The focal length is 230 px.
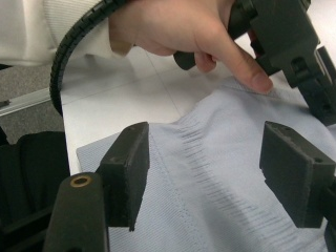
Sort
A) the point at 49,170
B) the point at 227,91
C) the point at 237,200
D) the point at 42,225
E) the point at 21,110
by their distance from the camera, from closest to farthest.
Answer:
the point at 42,225 → the point at 237,200 → the point at 227,91 → the point at 49,170 → the point at 21,110

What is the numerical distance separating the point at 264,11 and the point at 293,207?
0.388ft

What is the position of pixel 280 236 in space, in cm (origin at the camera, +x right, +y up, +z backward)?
(7.9, -7.7, -15.3)

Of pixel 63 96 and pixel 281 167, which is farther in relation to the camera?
pixel 63 96

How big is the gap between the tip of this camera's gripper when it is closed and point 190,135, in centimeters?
9.1

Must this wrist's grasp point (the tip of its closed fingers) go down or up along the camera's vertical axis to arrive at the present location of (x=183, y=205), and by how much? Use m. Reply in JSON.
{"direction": "down", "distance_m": 0.054}

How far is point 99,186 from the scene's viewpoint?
66mm

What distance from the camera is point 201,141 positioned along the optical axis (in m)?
0.203

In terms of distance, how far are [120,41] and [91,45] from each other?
0.086 ft

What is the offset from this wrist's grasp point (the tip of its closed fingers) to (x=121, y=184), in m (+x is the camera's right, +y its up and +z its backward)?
(-0.031, -0.012, 0.039)

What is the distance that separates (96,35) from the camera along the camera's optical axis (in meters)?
0.207

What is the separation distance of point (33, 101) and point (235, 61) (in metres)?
1.255

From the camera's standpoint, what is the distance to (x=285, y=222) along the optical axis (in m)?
0.158

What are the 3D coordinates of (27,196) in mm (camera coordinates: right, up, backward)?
(-159, -81, -271)

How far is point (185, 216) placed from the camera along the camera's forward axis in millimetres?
170

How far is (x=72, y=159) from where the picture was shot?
20.9 centimetres

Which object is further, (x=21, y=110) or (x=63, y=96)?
(x=21, y=110)

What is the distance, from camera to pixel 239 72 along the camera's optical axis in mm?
182

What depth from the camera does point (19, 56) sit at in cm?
23.1

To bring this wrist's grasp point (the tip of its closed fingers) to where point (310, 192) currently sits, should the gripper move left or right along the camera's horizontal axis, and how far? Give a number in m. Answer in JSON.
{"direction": "right", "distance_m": 0.028}

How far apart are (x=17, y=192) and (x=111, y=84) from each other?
164 millimetres

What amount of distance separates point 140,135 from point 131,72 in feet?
0.627

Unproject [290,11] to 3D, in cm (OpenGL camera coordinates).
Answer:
(7.3, 6.8, -13.1)

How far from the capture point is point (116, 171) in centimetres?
7.1

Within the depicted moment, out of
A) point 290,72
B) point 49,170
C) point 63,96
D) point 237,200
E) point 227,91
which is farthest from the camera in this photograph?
point 49,170

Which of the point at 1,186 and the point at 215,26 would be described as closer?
the point at 215,26

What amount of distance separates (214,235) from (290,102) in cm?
12.7
